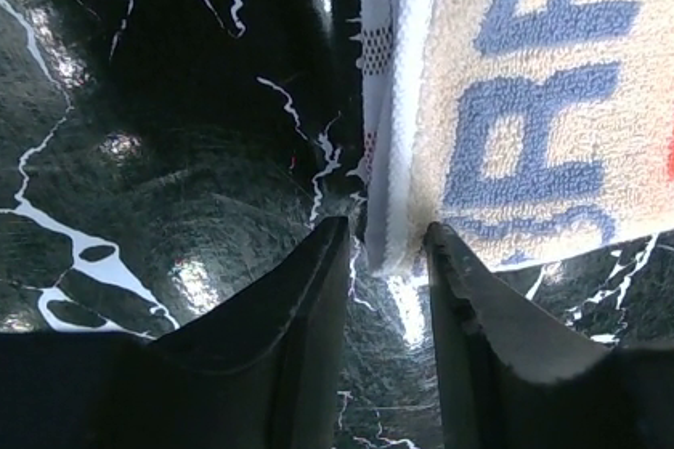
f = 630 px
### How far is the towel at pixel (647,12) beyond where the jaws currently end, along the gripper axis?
2.9cm

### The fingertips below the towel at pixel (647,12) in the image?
yes

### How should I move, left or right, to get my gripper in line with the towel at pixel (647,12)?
right

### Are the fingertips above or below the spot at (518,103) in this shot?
below

